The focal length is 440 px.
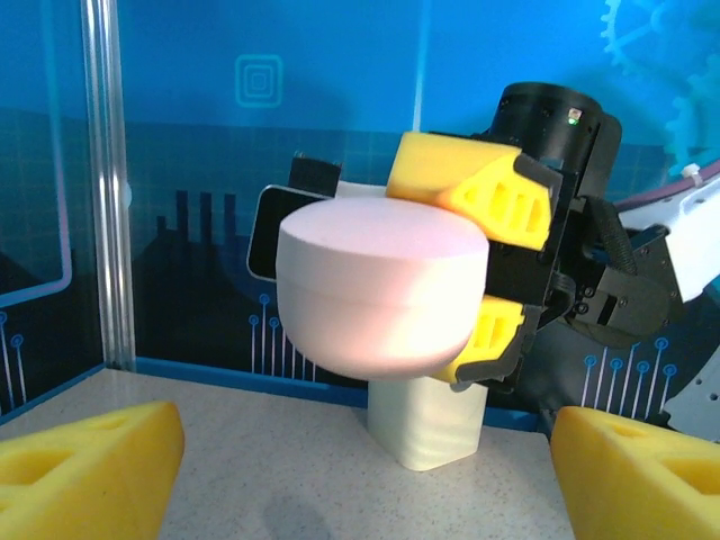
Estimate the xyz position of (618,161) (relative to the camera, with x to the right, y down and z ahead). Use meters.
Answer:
(0.359, -0.150, 0.603)

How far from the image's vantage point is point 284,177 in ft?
2.268

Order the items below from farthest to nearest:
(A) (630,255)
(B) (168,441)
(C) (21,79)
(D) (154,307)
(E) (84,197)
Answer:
(D) (154,307)
(E) (84,197)
(C) (21,79)
(A) (630,255)
(B) (168,441)

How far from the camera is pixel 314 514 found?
1.447 feet

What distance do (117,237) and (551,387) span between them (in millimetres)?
751

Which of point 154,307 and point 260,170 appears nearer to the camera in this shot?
point 260,170

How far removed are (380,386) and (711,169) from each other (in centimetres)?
39.4

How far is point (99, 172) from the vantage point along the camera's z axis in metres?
0.711

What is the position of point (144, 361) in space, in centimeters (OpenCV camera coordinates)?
(-39.3, 16.8, 79.4)

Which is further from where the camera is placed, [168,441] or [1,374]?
[1,374]

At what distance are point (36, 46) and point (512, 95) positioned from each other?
2.225 ft

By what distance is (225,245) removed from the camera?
0.731m

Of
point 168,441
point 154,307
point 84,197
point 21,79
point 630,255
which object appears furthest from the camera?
point 154,307

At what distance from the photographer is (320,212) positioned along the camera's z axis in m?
0.103

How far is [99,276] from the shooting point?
0.745 metres

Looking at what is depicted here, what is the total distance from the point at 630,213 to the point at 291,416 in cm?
49.5

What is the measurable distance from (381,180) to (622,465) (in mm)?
619

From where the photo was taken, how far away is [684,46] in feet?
1.856

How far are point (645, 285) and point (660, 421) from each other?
0.611ft

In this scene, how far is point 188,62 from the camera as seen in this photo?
0.683 m

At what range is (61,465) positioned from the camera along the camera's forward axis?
0.064 m

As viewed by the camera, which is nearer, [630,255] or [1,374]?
[630,255]

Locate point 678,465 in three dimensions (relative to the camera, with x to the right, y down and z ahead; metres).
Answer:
(0.048, 0.029, 0.065)
